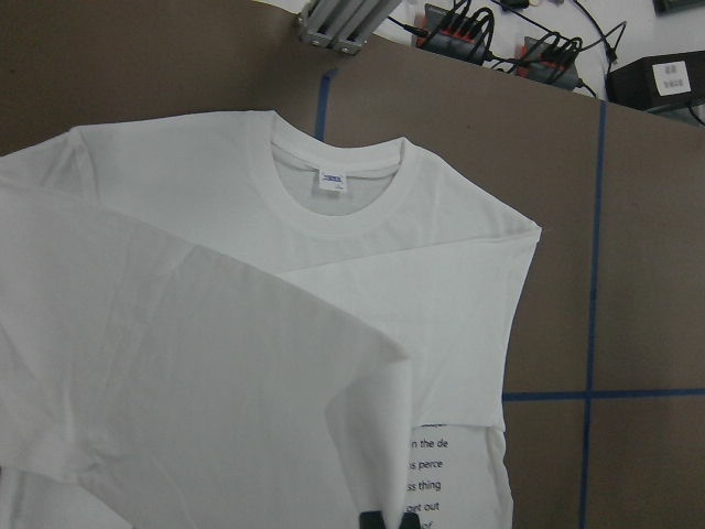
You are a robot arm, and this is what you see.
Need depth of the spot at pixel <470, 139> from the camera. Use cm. Around 60.7 centimeters.
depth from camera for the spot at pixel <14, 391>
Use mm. Around 364 millimeters.
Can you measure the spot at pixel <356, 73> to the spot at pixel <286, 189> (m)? Around 0.152 meters.
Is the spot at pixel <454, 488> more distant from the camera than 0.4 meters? Yes.
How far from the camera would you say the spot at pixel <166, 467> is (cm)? Around 32.7 centimeters.
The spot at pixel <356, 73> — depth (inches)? Around 21.7 inches.
